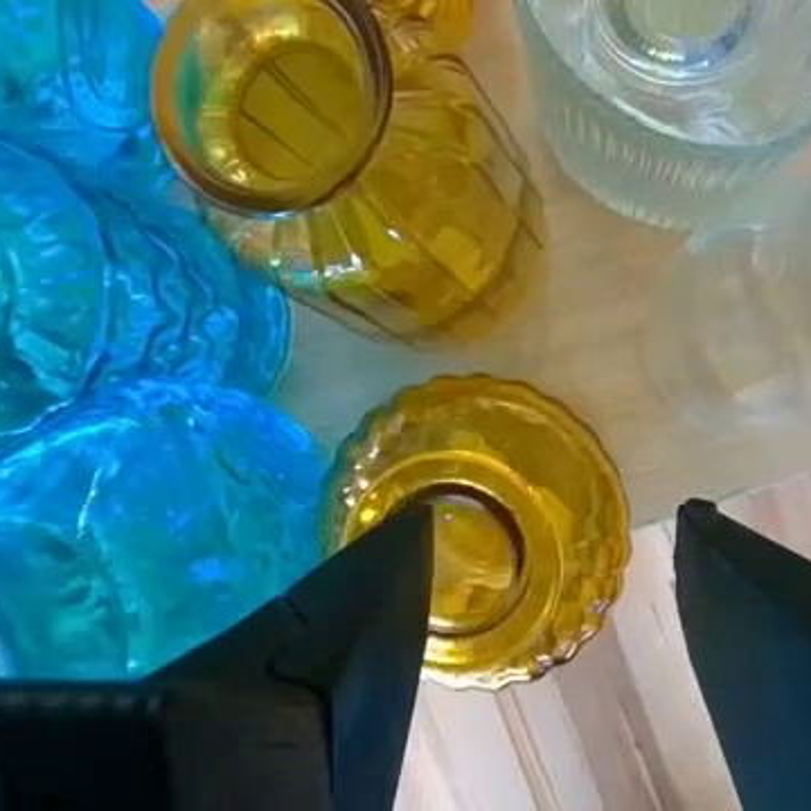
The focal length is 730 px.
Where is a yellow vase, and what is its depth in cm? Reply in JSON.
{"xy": [474, 447], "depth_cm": 12.4}
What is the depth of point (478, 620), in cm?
11.7
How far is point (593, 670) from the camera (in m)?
0.352
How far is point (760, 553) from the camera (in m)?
0.088
